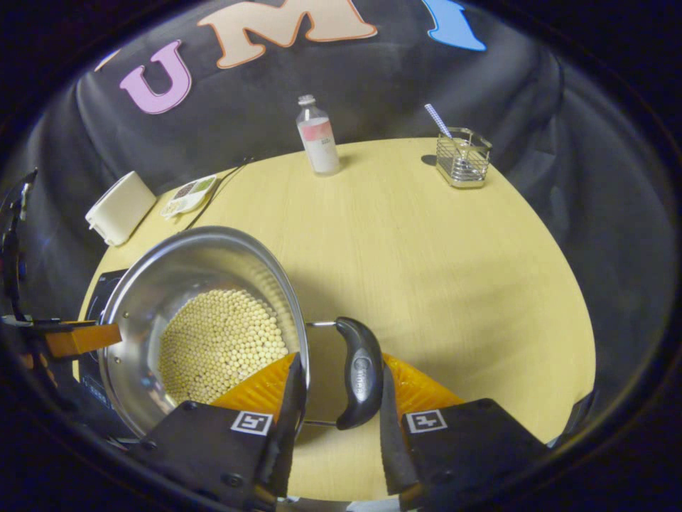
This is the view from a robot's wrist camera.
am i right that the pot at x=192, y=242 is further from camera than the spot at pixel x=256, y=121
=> no
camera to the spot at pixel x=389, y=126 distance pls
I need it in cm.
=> Estimated at 50.7 cm.
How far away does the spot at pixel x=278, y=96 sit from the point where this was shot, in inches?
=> About 16.7 in from the camera.
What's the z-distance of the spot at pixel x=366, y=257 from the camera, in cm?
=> The depth is 30.5 cm.
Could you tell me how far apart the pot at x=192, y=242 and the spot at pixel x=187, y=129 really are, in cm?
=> Just about 57.1 cm.
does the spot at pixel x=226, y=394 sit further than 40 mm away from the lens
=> yes
